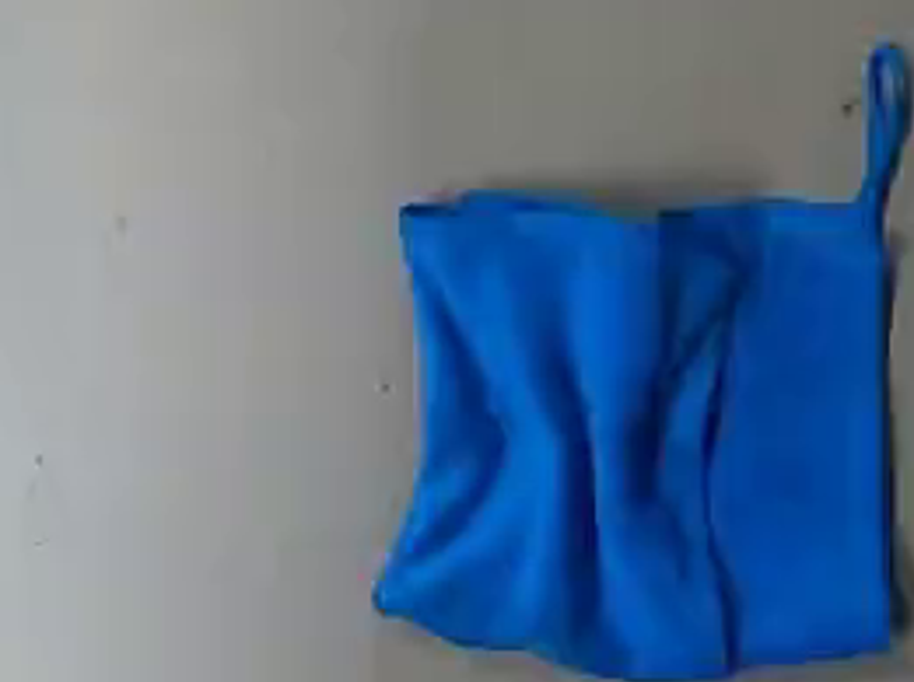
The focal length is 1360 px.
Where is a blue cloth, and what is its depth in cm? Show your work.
Position in the image: (653, 487)
Edge pixels: (423, 356), (885, 366)
Span in pixels = √((885 − 423)² + (366 − 356)²) = 462 px
Actual span ≈ 14.1 cm
Distance from the camera = focal length × actual span ÷ span in pixels = 1360 × 14.1 ÷ 462 = 41.5 cm
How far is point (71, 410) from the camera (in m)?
0.435
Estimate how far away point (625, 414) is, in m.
0.406
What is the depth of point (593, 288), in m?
0.392
